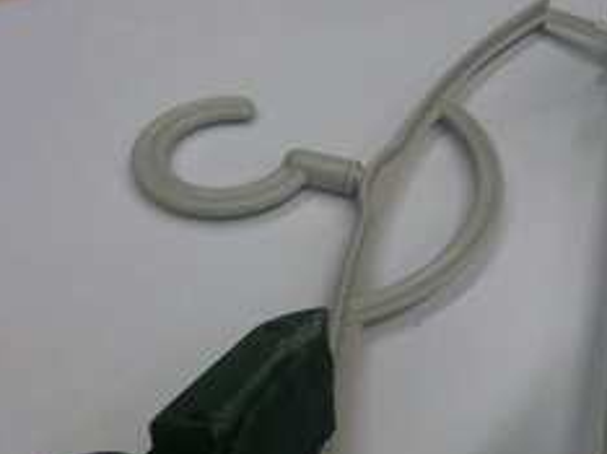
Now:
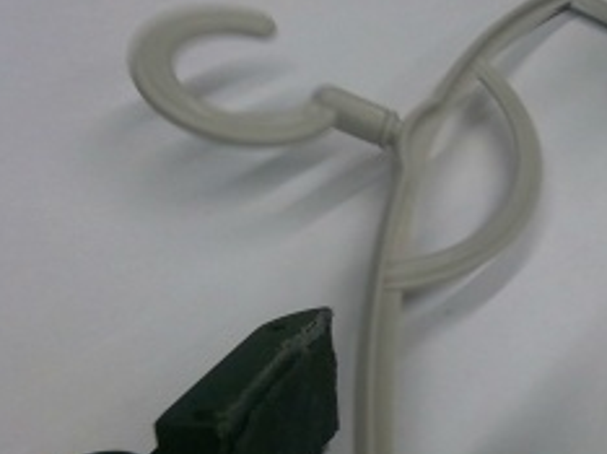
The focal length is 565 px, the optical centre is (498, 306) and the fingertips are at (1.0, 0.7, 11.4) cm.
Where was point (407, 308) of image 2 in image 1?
[367, 334]
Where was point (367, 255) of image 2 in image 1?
[328, 289]
